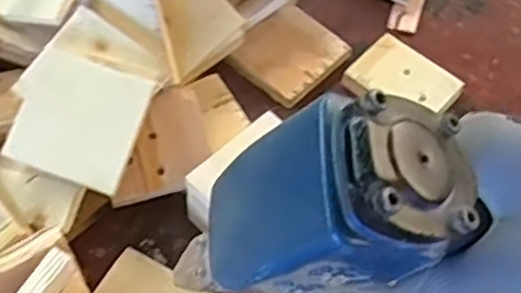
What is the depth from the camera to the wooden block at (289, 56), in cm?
67.6
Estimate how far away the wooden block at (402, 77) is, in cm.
65.9
